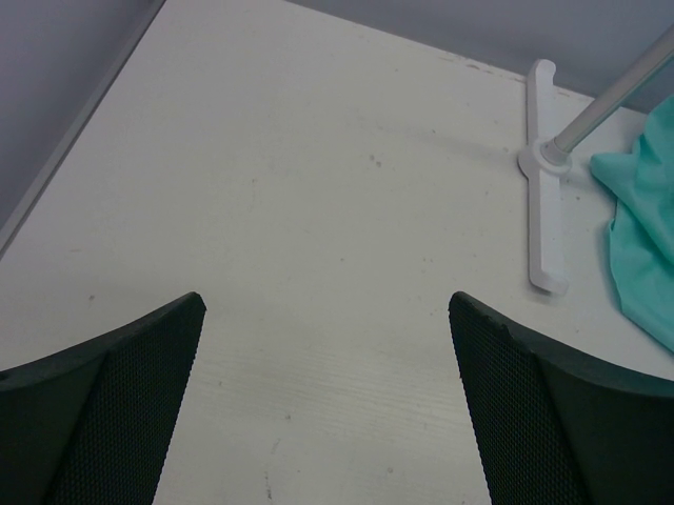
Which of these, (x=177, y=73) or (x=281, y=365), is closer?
(x=281, y=365)

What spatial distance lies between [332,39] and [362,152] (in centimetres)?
19.4

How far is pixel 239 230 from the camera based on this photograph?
1.308 feet

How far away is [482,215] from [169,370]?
1.375ft

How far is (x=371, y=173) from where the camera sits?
46.5 cm

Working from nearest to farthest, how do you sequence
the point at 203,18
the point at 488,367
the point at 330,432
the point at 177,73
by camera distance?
1. the point at 488,367
2. the point at 330,432
3. the point at 177,73
4. the point at 203,18

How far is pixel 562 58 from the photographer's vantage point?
61.9cm

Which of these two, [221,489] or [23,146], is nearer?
[221,489]

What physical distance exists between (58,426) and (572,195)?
57.1cm

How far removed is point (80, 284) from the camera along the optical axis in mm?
345

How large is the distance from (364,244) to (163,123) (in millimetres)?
251

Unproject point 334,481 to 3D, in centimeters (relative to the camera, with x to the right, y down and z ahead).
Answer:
(-0.7, 17.6, 31.9)

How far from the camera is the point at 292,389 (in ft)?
1.125

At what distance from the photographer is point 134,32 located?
49.0 cm

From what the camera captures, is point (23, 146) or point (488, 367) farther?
point (23, 146)

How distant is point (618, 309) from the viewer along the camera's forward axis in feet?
1.484

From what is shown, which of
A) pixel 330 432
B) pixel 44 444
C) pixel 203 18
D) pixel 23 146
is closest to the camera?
pixel 44 444

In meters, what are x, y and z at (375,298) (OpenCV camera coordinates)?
(0.030, 0.041, 0.396)

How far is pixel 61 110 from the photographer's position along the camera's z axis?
16.65 inches

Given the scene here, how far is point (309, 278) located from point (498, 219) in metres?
0.236

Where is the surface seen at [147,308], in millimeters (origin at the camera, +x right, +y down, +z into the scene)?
(-167, 45, 348)

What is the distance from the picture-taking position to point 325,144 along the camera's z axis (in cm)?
46.9

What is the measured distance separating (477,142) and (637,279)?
24.7 cm
